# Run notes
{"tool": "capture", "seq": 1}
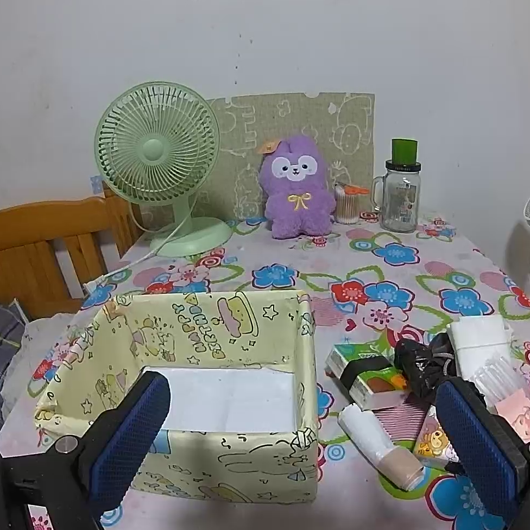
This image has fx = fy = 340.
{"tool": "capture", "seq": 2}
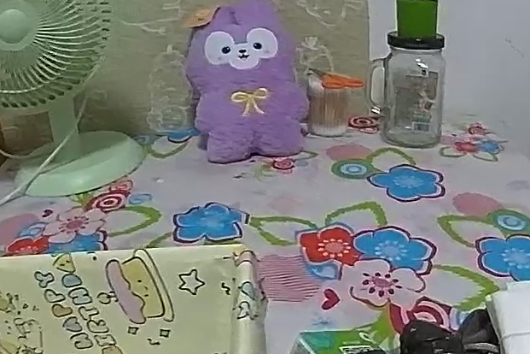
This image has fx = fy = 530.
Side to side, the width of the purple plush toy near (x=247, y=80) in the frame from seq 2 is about 133 millimeters.
